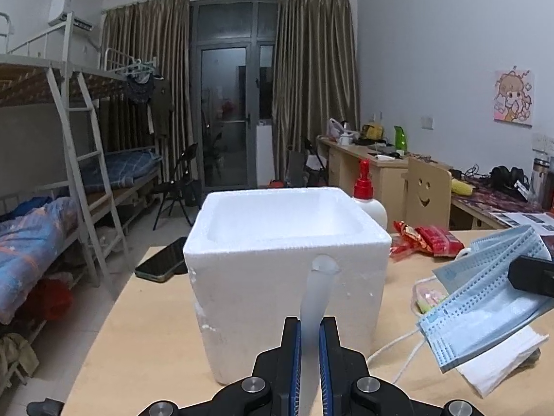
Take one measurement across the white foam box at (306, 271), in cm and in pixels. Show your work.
True span: about 16.9 cm
Edges: (193, 295), (389, 254)
Span in pixels = sqrt((389 - 193)^2 + (295 - 254)^2) = 200 px
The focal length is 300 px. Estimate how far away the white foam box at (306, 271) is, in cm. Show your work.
Distance from the camera = focal length * true span / span in pixels = 300 * 16.9 / 200 = 25.4 cm
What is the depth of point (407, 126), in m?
2.390
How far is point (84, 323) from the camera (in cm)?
135.7
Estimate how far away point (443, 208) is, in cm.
106.9
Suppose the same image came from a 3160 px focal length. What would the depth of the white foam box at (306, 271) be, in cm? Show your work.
Distance from the camera = focal length * true span / span in pixels = 3160 * 16.9 / 200 = 267.0 cm
